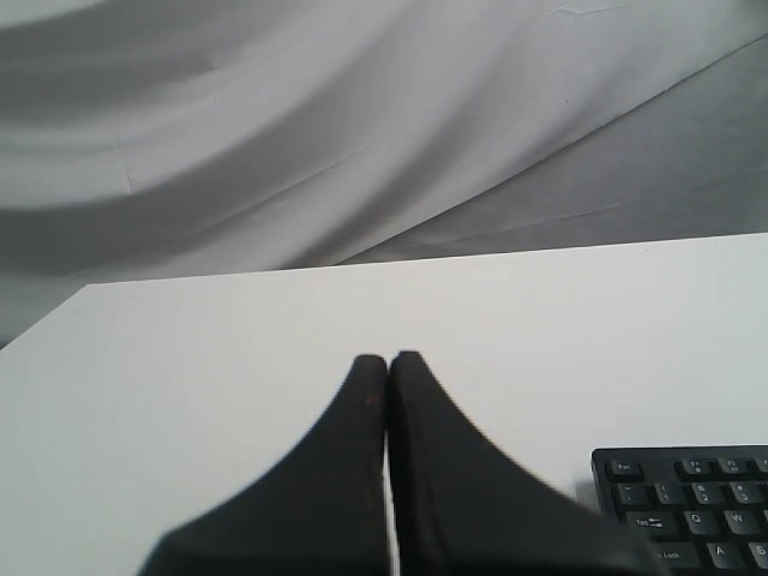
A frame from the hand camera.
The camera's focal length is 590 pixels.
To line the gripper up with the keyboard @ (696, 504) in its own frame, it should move 15.5 centimetres right and 14.6 centimetres down.
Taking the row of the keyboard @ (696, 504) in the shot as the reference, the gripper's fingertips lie above it.
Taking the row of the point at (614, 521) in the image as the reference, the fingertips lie above it.
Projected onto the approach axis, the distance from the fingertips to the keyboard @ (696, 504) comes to 13.5 centimetres.
